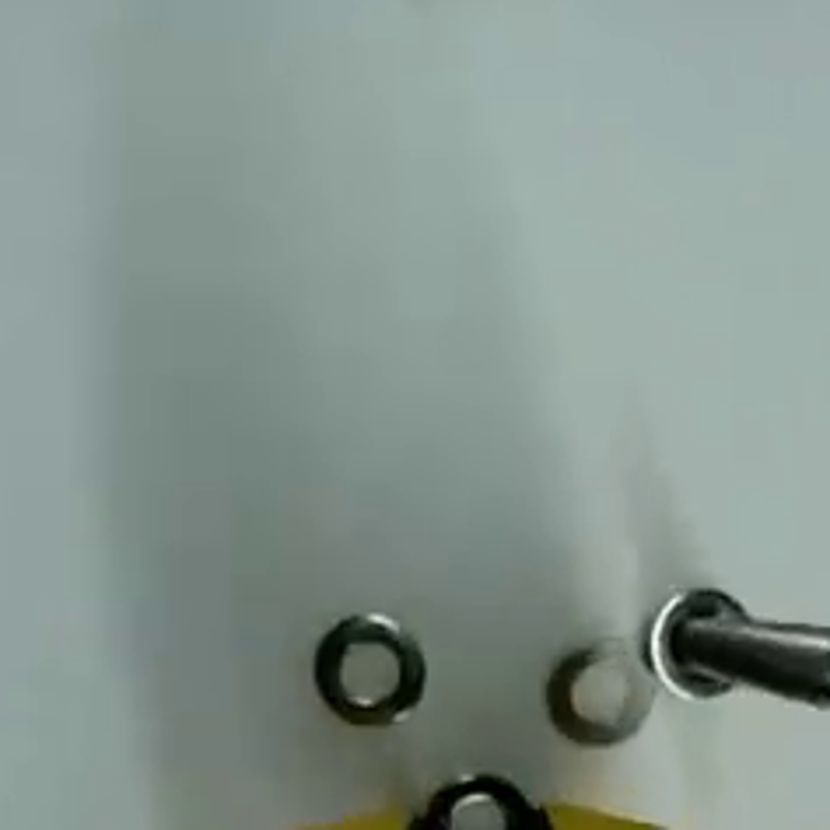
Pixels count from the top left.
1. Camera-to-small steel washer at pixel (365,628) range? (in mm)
124 mm
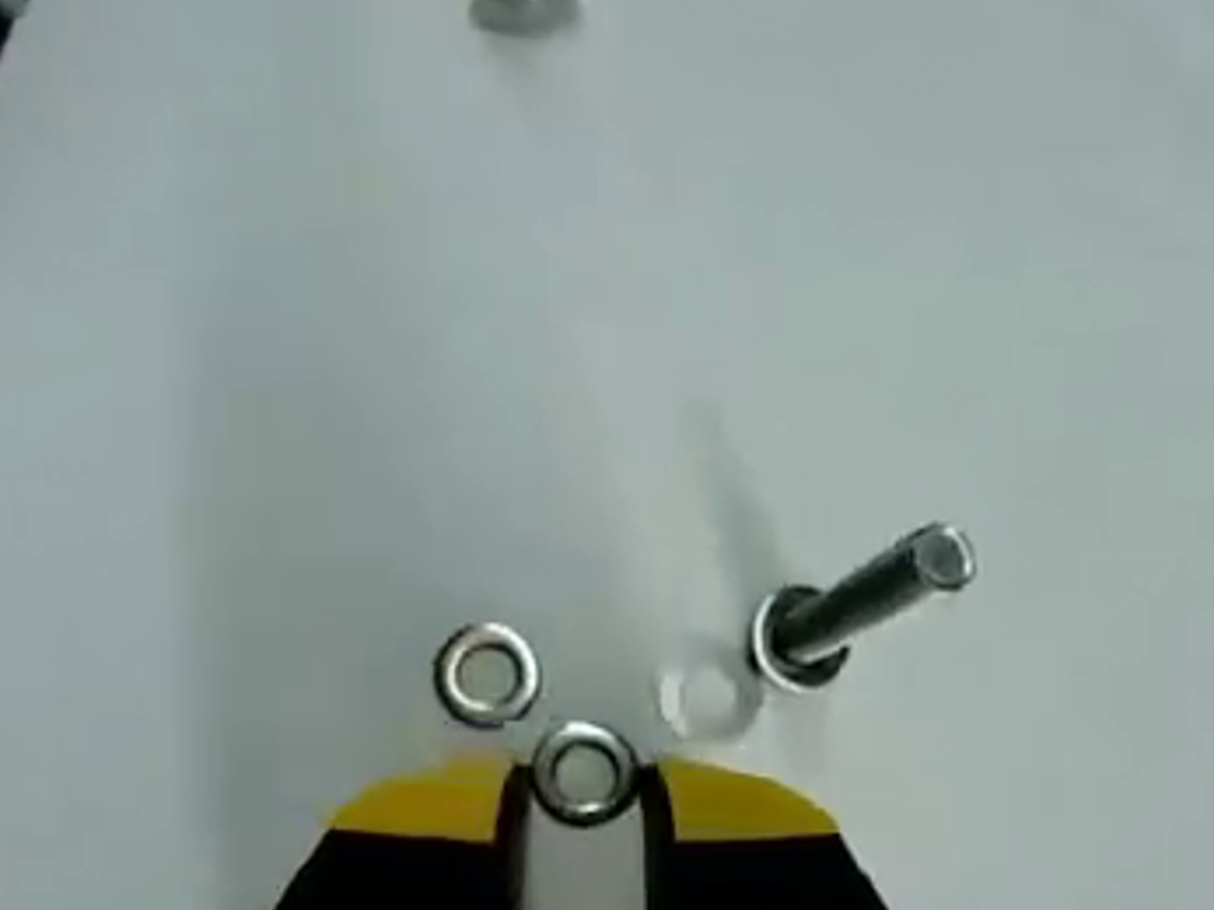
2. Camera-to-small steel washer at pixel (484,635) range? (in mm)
130 mm
